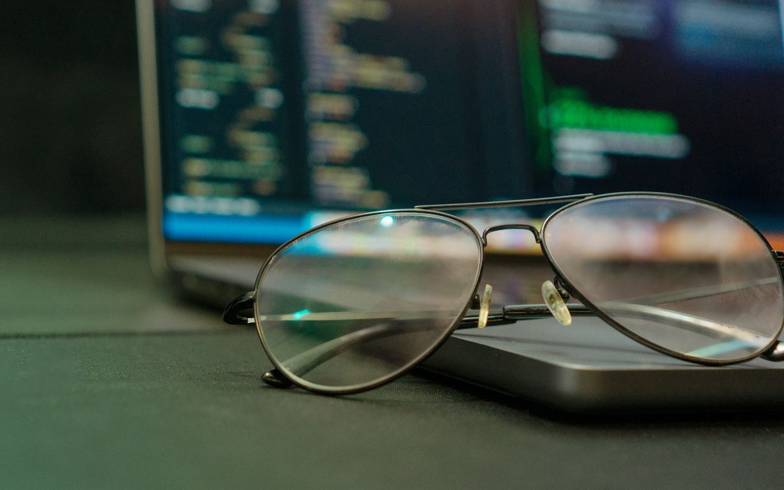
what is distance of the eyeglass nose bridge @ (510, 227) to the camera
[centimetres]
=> 19.4 cm.
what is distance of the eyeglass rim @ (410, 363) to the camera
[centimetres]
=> 16.2 cm.
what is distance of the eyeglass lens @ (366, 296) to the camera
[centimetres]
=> 18.6 cm.
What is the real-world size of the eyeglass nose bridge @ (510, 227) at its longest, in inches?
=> 0.6 in.
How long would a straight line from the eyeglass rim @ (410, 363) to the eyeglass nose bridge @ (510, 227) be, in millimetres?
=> 52 mm.
